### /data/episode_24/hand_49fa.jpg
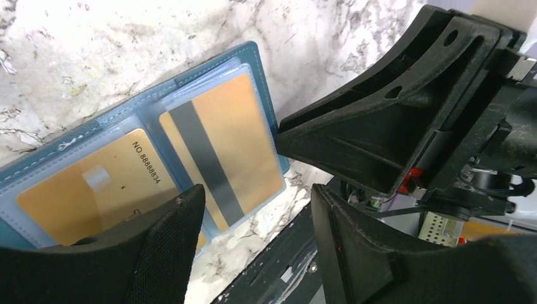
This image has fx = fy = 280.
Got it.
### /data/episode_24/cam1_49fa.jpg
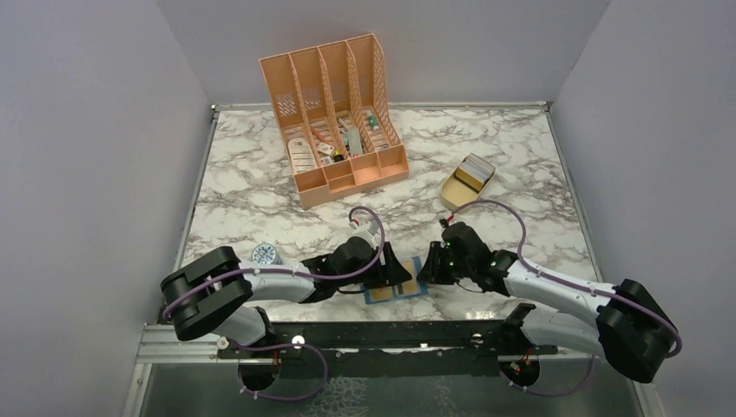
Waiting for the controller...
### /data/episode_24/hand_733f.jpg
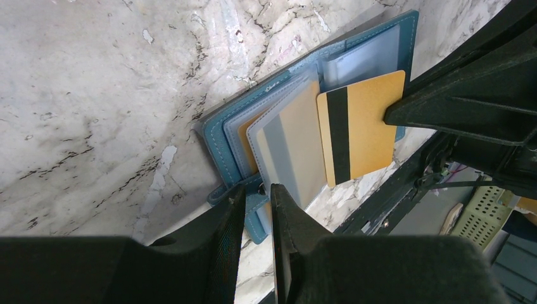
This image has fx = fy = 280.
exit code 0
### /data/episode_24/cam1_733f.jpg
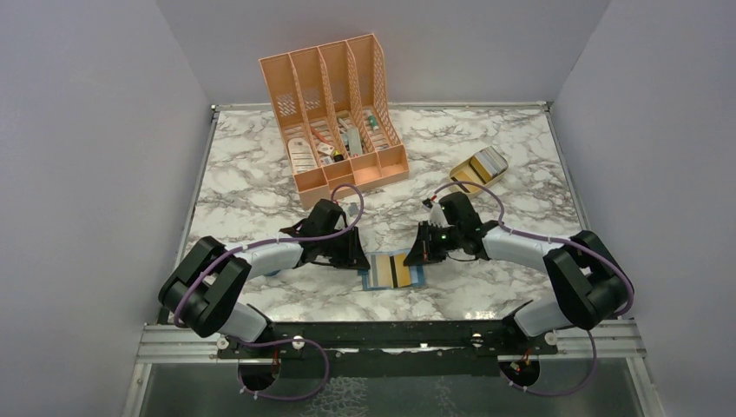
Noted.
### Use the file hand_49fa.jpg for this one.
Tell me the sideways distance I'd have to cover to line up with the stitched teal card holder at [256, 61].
Relative to the jaws, the side-to-side position of the stitched teal card holder at [256, 61] is 0.1cm to the left.

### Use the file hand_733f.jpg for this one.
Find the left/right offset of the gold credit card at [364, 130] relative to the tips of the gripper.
To line the gripper up with the gold credit card at [364, 130], it needs to move 7.0cm to the right.

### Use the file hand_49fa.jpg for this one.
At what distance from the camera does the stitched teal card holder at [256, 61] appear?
From where the picture was taken, the stitched teal card holder at [256, 61] is about 17.2cm away.

